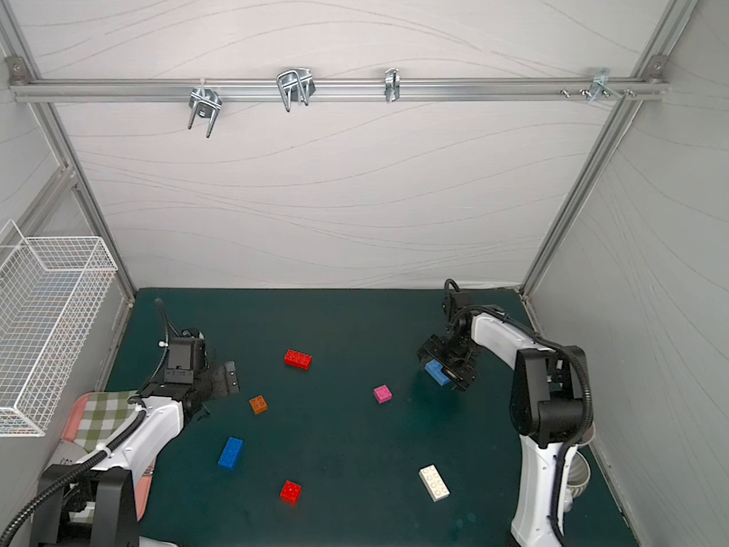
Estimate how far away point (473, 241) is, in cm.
116.9
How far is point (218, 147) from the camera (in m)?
0.930
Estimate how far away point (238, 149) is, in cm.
92.8
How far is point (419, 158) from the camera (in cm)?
96.2
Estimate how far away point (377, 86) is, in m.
0.806
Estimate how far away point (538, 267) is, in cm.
119.0
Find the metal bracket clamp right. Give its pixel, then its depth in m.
(600, 84), 0.785 m
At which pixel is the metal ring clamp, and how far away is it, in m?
(392, 90), 0.796 m
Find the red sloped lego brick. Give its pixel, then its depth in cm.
(301, 360), 106.5 cm
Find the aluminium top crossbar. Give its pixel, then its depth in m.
(19, 88), 0.779 m
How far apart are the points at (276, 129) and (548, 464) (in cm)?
81.7
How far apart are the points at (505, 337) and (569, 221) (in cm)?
58.0
